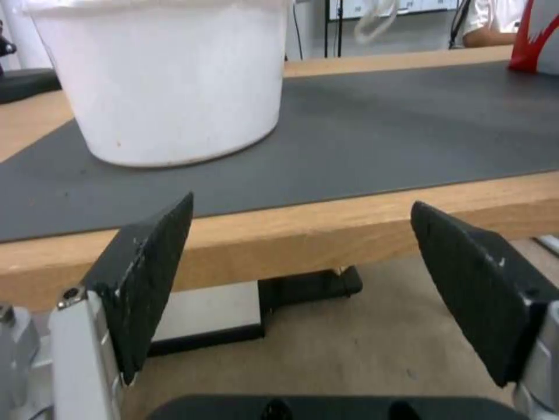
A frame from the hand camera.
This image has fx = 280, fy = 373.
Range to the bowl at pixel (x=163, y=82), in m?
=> About 0.190 m.
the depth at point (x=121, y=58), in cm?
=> About 18.0 cm.
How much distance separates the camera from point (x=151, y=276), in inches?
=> About 3.6 in.
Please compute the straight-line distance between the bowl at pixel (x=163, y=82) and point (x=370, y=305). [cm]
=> About 112.1 cm.
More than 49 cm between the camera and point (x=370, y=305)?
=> Yes.
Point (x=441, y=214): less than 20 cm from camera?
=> Yes.
